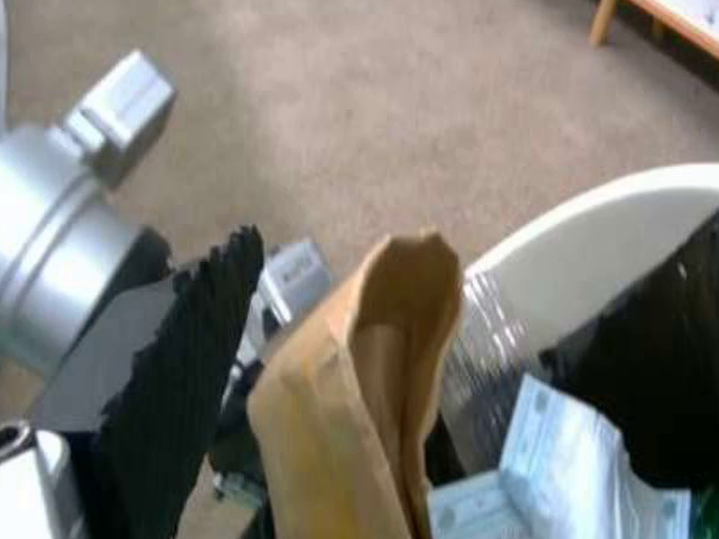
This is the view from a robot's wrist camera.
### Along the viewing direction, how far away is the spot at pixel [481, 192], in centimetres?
103.4 centimetres

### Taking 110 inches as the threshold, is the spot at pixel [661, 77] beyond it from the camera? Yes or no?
No

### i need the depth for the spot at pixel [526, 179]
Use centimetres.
105.5 centimetres

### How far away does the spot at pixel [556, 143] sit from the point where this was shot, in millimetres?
1127 millimetres

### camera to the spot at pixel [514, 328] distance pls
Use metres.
0.303 metres

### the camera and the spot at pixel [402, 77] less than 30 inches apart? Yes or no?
No

